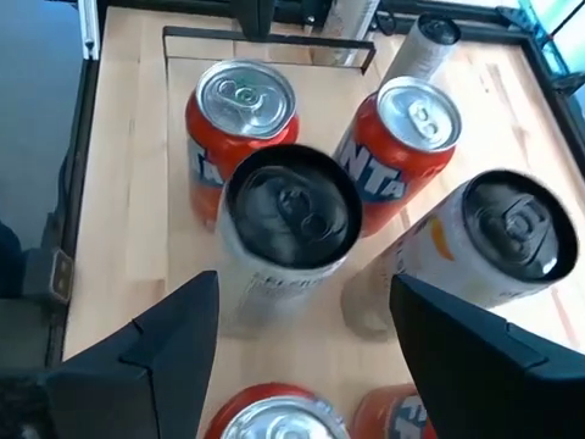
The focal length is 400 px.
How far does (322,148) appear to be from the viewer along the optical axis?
0.36 m

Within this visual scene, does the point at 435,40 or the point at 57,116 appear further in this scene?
the point at 57,116

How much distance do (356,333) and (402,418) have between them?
9.4 centimetres

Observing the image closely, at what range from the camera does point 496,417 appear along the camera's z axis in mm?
66

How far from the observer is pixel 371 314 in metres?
0.26

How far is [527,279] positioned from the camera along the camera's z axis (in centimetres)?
16.5

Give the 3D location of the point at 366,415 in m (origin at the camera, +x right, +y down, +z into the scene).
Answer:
(0.046, 0.123, 0.249)

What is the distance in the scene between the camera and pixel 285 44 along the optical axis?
0.40m

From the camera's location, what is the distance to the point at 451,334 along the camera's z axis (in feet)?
0.26

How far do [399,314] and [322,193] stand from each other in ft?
0.22

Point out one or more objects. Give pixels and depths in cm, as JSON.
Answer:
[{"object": "dark-topped can", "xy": [289, 226], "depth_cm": 14.7}]

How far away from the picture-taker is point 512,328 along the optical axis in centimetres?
7.4

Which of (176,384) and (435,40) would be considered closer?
(176,384)

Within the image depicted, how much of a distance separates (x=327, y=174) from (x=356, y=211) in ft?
0.06

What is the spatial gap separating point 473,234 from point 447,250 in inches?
0.54

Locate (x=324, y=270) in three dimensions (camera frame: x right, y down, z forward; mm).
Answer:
(12, 19, 146)

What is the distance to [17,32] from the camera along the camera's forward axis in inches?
61.68

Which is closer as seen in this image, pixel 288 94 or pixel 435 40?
pixel 288 94
